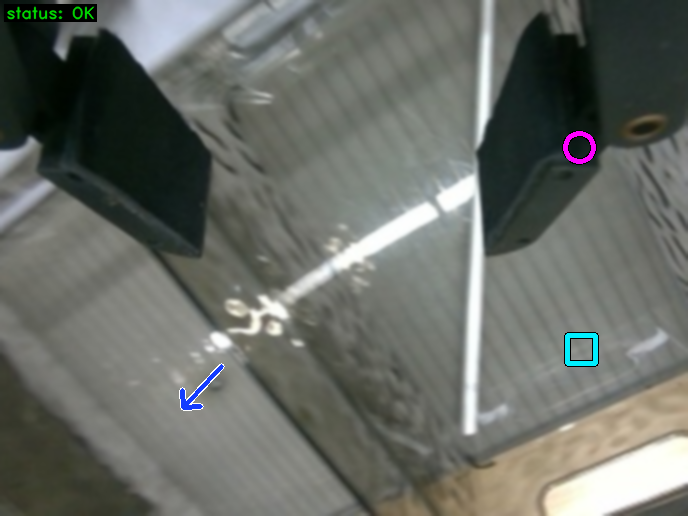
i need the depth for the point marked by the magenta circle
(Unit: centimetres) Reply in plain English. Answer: Somewhere near 6.5 cm.
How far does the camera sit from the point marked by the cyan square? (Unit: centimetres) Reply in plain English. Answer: Maybe 24.5 cm.
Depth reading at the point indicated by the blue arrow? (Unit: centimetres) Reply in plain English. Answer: Around 29.6 cm.
